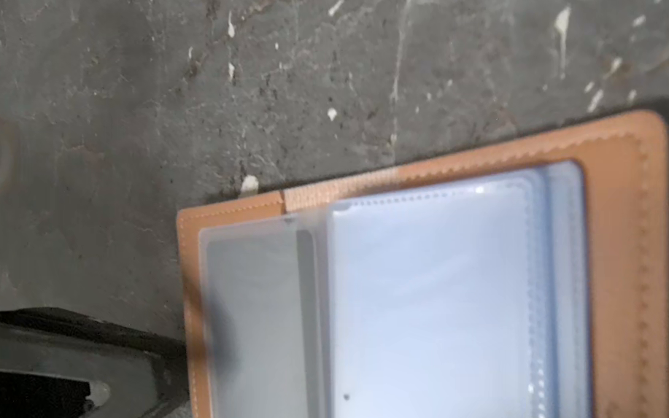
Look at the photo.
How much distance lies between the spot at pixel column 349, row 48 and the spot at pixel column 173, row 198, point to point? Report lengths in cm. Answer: It's about 10.9 cm.
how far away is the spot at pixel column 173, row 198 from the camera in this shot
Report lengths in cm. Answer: The spot at pixel column 173, row 198 sits about 21.6 cm away.
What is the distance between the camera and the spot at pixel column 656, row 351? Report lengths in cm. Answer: Estimated at 7.3 cm.
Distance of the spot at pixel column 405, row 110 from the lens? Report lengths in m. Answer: It's 0.125 m away.
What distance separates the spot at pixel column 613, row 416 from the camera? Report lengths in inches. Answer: I'd say 3.0 in.
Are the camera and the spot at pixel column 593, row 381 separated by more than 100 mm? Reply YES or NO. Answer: NO
